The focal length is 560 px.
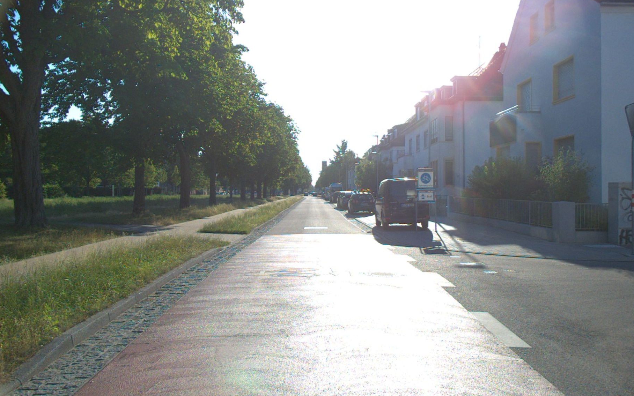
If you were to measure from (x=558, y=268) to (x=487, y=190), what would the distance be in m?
12.1

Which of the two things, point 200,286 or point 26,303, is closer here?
point 26,303

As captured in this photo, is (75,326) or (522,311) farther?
(522,311)

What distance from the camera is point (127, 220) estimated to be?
944 inches

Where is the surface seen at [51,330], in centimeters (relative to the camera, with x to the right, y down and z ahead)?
(-260, 124, 558)

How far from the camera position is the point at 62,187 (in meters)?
77.2

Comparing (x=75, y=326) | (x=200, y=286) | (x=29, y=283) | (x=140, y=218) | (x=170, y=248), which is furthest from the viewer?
(x=140, y=218)

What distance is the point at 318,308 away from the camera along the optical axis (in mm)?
7041

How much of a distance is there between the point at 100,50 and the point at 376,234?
11264 millimetres

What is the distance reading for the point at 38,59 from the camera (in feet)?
51.7

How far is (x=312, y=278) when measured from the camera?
9.26m

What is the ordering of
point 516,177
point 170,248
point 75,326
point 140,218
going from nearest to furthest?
point 75,326
point 170,248
point 516,177
point 140,218

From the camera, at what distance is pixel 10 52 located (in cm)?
1619

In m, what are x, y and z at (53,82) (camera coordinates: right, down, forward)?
(-11.09, -4.62, 23.90)

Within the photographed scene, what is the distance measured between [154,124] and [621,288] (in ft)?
69.0

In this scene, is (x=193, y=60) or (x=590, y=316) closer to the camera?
(x=590, y=316)

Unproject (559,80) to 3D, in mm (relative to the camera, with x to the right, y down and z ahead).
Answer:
(10008, -4618, 23078)

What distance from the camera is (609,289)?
8803mm

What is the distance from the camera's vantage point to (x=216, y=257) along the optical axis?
12590 mm

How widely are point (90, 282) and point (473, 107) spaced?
34.2 meters

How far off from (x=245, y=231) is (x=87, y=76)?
8.19 meters

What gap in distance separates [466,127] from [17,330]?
118 ft

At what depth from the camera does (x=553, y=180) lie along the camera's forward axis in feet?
55.0
